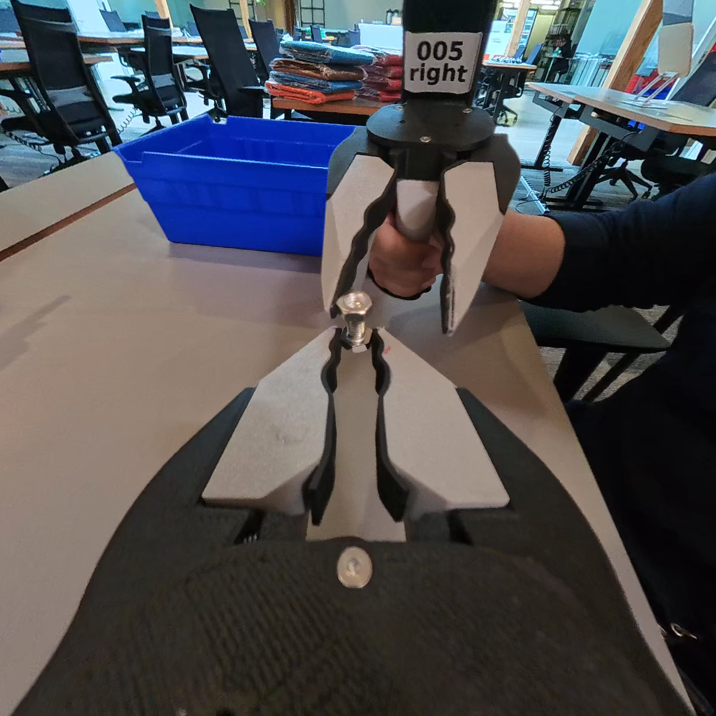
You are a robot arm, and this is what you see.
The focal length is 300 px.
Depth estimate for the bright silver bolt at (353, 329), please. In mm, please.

about 128 mm

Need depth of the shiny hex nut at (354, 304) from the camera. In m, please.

about 0.121 m

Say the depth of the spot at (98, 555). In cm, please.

about 15.7 cm

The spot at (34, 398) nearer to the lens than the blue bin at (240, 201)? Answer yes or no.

yes

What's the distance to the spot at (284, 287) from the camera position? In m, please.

about 0.330 m

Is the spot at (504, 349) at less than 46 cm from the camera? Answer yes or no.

yes

